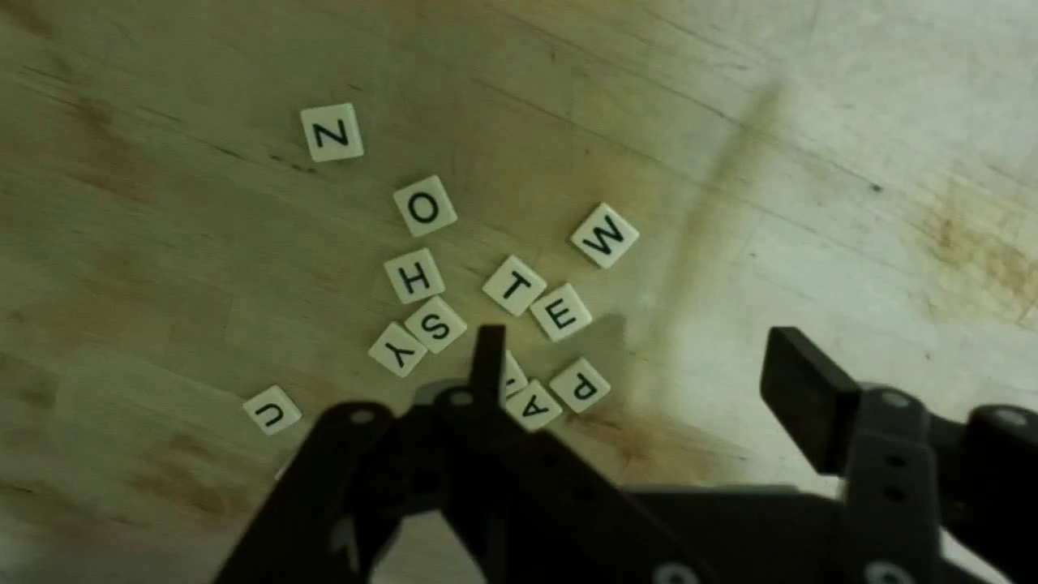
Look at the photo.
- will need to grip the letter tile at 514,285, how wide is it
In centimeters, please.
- The physical width of the letter tile at 514,285 comes out to 1.9 centimeters.
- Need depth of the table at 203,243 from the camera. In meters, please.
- The distance between the lens and the table at 203,243 is 0.237 meters.
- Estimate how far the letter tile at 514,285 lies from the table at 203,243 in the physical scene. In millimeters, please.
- The table at 203,243 and the letter tile at 514,285 are 125 millimeters apart.
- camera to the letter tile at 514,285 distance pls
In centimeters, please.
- In this image, the depth of the letter tile at 514,285 is roughly 23.3 centimeters.
